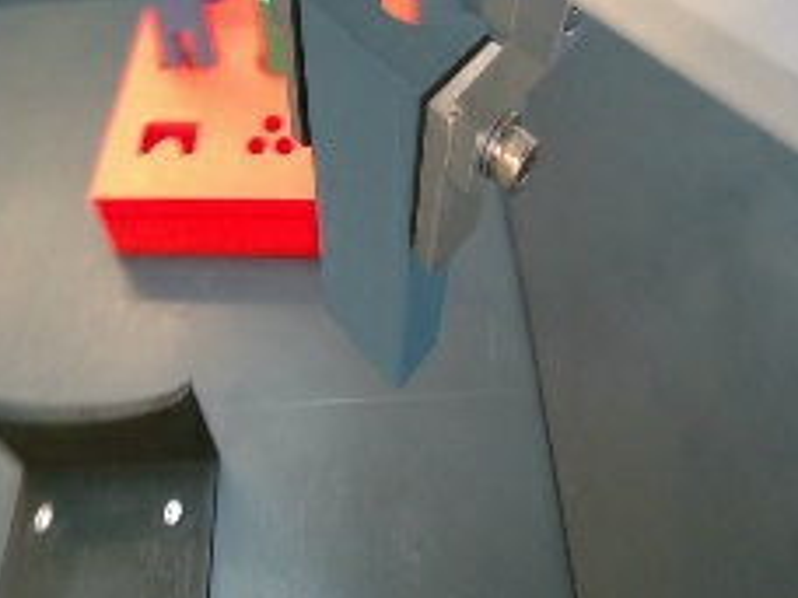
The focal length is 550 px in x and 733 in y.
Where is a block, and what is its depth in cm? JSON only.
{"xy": [369, 71], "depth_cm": 11.8}
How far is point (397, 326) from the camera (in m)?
0.17
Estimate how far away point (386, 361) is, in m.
0.18
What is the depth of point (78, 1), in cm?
55.3
